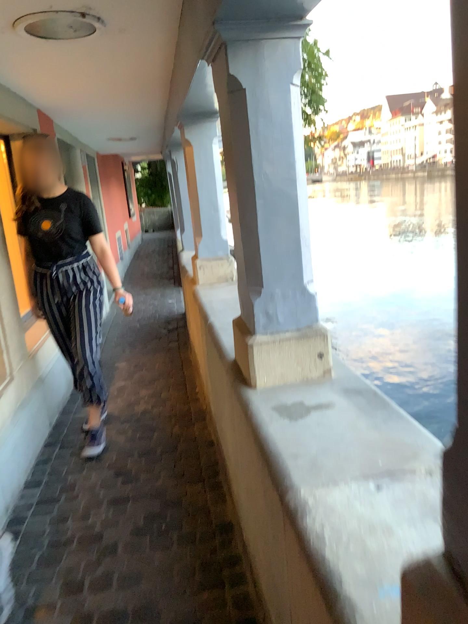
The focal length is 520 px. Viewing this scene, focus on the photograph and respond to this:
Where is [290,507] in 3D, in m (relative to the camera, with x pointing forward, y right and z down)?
(1.13, 0.12, 0.44)

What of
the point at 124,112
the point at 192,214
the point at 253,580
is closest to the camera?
the point at 253,580

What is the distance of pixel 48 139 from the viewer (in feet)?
9.18

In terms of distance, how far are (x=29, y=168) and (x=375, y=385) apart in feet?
6.94

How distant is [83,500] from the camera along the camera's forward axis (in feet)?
7.92

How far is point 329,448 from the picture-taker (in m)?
1.31

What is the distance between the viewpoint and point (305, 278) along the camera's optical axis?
5.64 feet

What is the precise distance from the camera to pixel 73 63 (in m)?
2.80

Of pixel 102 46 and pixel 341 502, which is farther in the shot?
pixel 102 46

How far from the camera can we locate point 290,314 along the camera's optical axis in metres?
1.70

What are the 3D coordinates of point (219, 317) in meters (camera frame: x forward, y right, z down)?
(2.66, -0.07, 0.06)

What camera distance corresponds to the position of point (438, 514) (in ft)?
3.25

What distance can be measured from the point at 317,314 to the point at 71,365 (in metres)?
1.68

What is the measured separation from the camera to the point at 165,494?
242 cm

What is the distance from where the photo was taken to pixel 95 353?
114 inches

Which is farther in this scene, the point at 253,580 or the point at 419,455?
the point at 253,580

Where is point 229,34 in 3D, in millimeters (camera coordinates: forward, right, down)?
(1513, -11, -788)

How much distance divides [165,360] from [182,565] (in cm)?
249

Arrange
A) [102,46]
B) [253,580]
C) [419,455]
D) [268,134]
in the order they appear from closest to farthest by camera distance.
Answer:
[419,455] < [268,134] < [253,580] < [102,46]

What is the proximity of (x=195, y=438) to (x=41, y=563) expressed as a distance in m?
1.12

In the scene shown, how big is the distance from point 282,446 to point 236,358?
661mm

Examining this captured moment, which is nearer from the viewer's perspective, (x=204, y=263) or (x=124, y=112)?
(x=204, y=263)

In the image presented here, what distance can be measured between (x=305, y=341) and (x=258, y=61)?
0.87 meters
